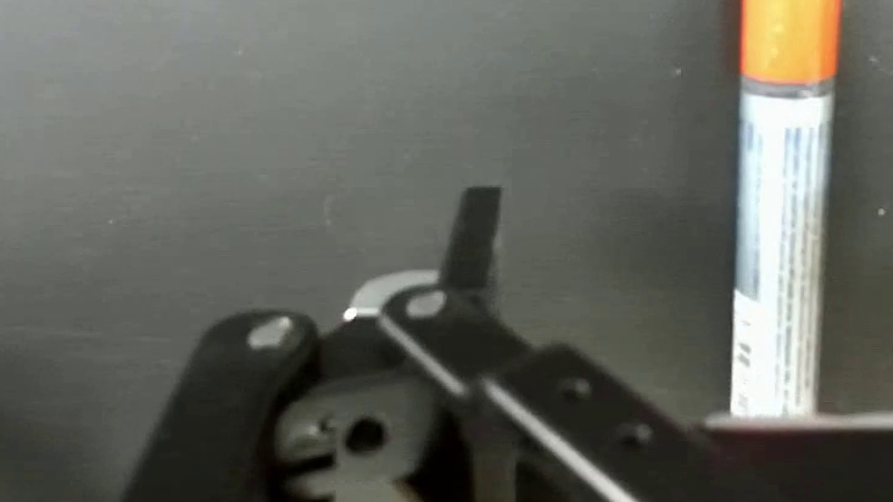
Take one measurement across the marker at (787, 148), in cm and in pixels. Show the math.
Real size: about 1.8 cm
Opposite edges: (739, 147), (830, 150)
Apparent size = sqrt((830 - 739)^2 + (150 - 147)^2) = 91 px
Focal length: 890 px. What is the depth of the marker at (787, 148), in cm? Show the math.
Depth = focal length * real size / apparent size = 890 * 1.8 / 91 = 17.6 cm
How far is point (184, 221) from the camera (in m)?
0.201
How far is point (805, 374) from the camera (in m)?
0.198
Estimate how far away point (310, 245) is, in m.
0.203
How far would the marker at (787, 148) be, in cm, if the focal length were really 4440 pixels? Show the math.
Depth = focal length * real size / apparent size = 4440 * 1.8 / 91 = 87.8 cm
